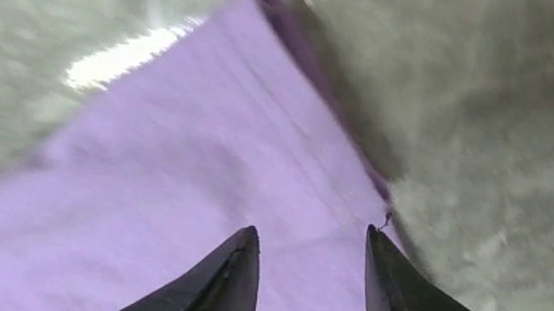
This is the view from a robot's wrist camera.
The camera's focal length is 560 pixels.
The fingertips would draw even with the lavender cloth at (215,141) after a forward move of 6 cm.
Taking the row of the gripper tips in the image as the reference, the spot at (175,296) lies below it.
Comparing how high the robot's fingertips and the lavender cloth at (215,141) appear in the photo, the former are lower.
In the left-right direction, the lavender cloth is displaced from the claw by 4 cm to the left.
